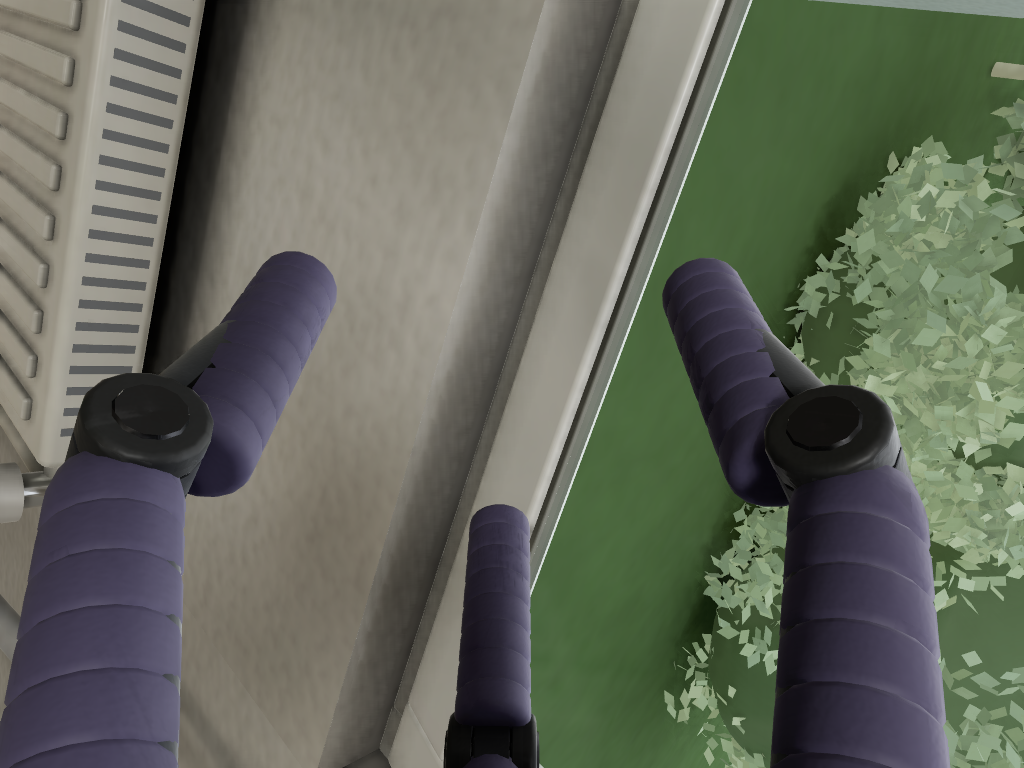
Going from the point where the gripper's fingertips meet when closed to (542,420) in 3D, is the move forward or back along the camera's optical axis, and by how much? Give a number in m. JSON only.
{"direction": "forward", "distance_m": 0.217}

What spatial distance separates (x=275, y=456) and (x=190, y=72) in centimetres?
25.8

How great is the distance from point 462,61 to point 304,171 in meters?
0.14

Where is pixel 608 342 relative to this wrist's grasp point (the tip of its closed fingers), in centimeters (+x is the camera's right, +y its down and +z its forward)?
(4.7, -2.4, 19.2)

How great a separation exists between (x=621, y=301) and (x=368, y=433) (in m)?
0.17

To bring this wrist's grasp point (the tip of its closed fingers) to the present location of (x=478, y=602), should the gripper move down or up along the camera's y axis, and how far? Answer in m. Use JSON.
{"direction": "down", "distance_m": 0.039}

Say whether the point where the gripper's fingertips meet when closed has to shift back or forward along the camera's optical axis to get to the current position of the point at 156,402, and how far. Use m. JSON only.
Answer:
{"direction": "back", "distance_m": 0.050}

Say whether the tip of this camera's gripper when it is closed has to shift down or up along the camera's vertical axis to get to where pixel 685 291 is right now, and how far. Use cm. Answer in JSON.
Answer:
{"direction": "up", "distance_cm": 1.9}

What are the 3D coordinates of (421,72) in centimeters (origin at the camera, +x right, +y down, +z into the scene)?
(-4.8, -16.5, 36.8)

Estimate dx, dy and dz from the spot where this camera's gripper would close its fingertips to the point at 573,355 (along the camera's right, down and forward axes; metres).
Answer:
(0.032, -0.018, 0.203)

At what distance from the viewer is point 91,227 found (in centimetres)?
44.8

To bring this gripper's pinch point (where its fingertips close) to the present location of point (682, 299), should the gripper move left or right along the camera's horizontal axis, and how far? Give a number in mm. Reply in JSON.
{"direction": "right", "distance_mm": 30}

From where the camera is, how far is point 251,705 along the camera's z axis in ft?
1.61

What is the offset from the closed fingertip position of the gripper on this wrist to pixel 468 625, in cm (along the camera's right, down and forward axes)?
(-0.6, 4.3, 0.6)

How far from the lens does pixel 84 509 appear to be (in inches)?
2.72

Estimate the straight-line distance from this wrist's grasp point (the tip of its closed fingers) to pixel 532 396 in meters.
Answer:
0.23

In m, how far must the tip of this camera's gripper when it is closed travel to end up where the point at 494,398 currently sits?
0.28

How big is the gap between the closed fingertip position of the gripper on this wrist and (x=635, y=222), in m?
0.20

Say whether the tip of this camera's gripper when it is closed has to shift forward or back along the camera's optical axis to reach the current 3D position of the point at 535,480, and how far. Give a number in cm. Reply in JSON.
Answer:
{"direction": "forward", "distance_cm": 21.7}

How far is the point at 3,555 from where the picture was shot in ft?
2.88
